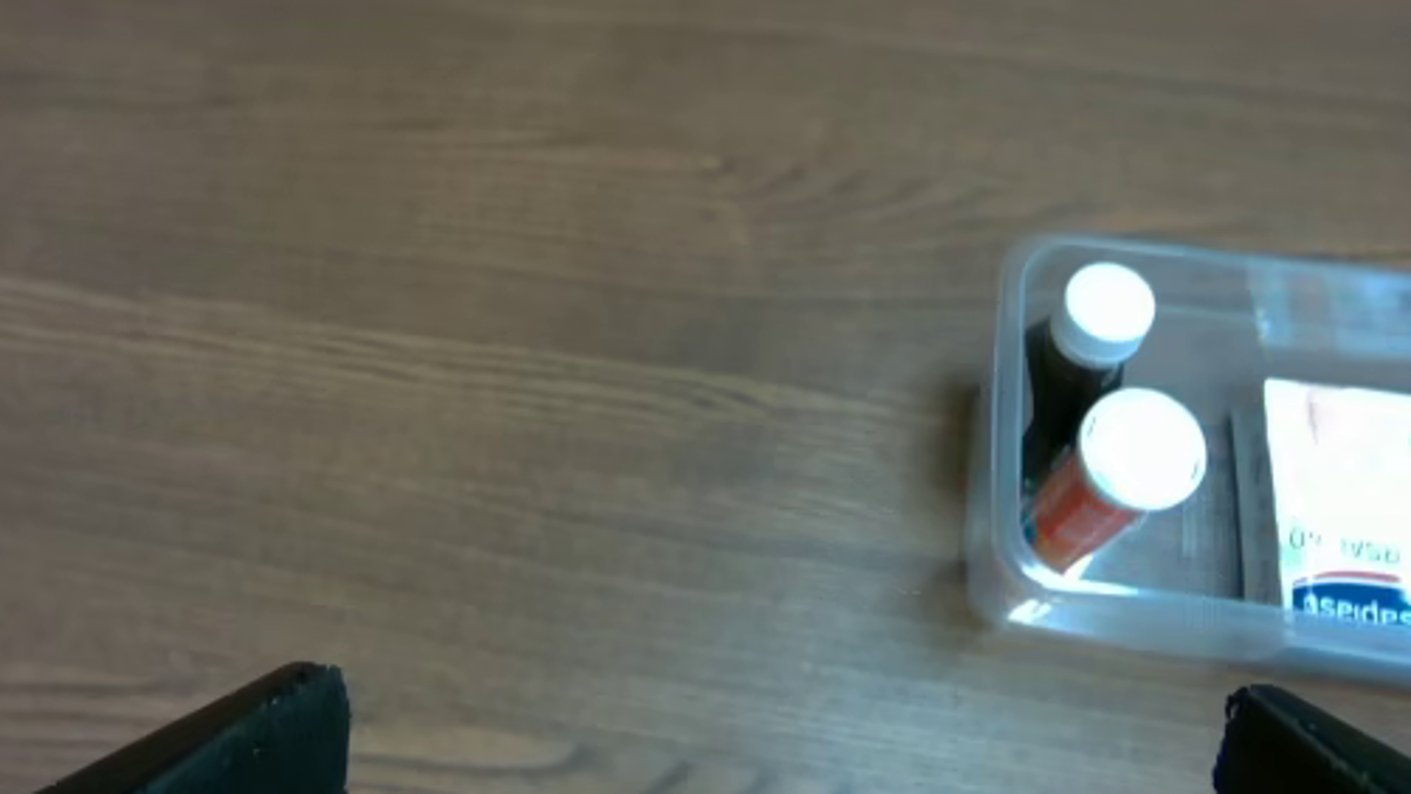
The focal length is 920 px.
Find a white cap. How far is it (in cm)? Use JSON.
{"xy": [1105, 319], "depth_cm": 29.4}
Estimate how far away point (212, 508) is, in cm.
37.8
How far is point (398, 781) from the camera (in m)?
0.336
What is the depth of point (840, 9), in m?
0.510
